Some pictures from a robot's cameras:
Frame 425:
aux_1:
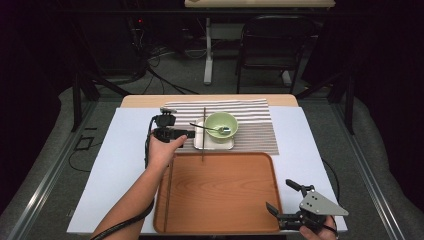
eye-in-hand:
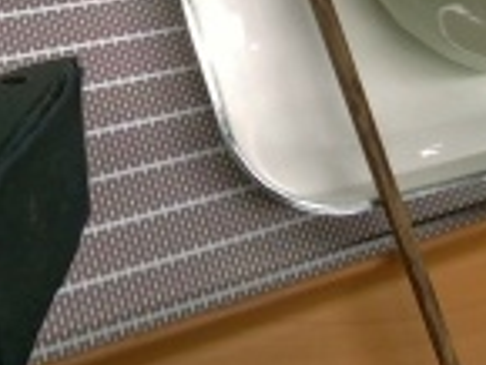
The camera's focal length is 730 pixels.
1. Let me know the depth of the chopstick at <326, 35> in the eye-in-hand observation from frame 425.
Relative to the camera, the chopstick at <326, 35> in the eye-in-hand observation from frame 425 sits at a depth of 199 mm.
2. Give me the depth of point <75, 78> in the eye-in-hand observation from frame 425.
The camera sees point <75, 78> in the eye-in-hand observation from frame 425 at a depth of 97 mm.
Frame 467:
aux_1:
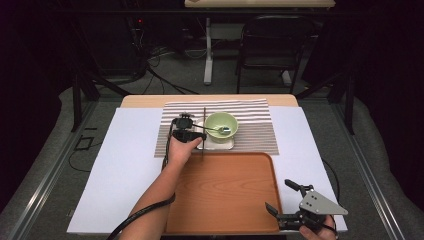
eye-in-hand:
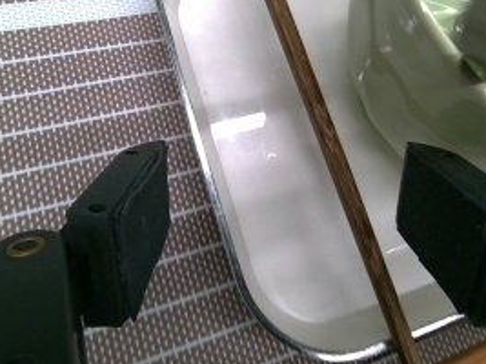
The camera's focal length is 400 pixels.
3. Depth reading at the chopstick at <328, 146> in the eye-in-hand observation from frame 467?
The camera depth at the chopstick at <328, 146> in the eye-in-hand observation from frame 467 is 117 mm.
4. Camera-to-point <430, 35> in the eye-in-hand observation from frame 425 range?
Relative to the camera, point <430, 35> in the eye-in-hand observation from frame 425 sits at a depth of 203 mm.
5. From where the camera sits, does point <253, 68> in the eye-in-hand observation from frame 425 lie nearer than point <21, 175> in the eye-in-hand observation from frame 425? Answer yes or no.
No.
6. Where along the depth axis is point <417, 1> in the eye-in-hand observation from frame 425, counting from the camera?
The depth of point <417, 1> in the eye-in-hand observation from frame 425 is 190 mm.
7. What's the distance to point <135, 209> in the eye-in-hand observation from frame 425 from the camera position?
The distance from the camera to point <135, 209> in the eye-in-hand observation from frame 425 is 194 mm.
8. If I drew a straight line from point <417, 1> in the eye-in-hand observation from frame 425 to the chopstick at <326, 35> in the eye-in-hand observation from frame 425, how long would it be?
The Euclidean distance from point <417, 1> in the eye-in-hand observation from frame 425 to the chopstick at <326, 35> in the eye-in-hand observation from frame 425 measures 26 mm.
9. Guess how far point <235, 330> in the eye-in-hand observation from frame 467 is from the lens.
The camera depth at point <235, 330> in the eye-in-hand observation from frame 467 is 118 mm.
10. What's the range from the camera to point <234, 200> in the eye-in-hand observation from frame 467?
Point <234, 200> in the eye-in-hand observation from frame 467 is at a depth of 127 mm.
